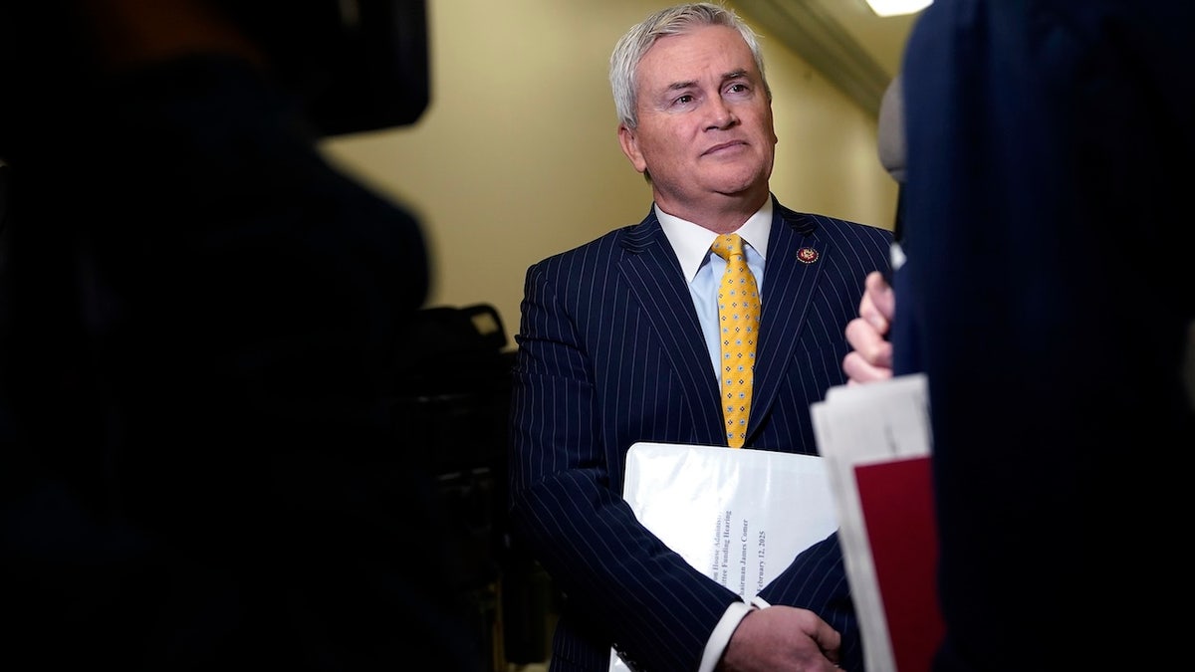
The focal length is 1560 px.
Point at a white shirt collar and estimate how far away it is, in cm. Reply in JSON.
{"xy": [703, 237], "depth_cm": 202.1}
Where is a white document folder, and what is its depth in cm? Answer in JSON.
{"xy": [729, 510], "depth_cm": 182.1}
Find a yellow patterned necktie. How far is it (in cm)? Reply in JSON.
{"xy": [736, 336], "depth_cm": 194.3}
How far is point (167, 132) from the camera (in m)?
1.10
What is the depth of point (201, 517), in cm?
111.6
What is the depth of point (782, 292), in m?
1.96
